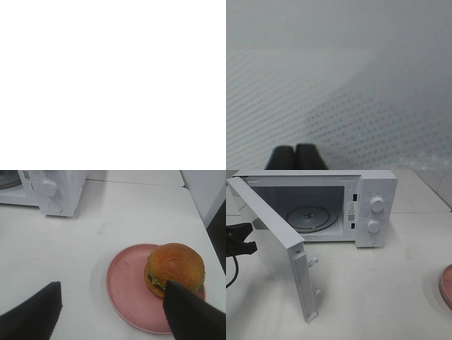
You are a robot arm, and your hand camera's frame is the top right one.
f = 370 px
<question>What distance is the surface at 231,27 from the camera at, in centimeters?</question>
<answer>13.8 cm.</answer>
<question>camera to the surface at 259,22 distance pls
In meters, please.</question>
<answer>0.130 m.</answer>
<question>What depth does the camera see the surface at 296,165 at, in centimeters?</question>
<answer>10.3 cm.</answer>
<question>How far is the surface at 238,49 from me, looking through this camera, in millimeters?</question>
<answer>140 mm.</answer>
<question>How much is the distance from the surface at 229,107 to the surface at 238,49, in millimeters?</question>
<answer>29 mm.</answer>
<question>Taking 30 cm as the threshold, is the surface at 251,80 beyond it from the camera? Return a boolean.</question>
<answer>False</answer>
